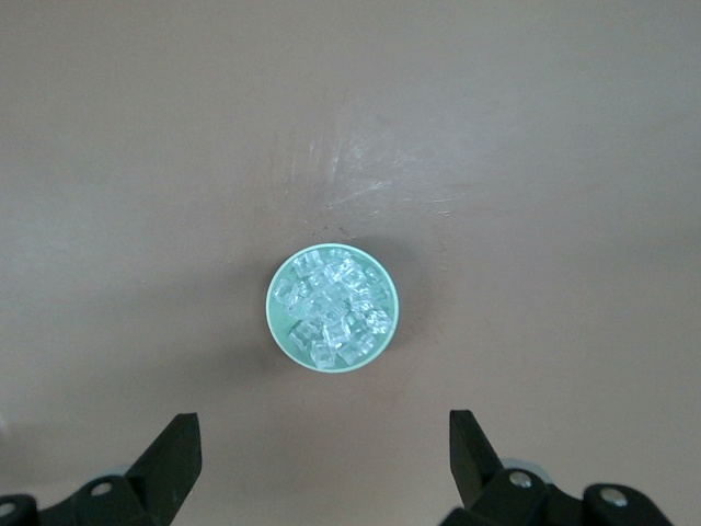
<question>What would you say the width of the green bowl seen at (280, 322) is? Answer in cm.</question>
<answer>Roughly 13.4 centimetres</answer>
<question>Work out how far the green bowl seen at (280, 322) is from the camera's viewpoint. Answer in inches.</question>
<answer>Roughly 17.3 inches</answer>
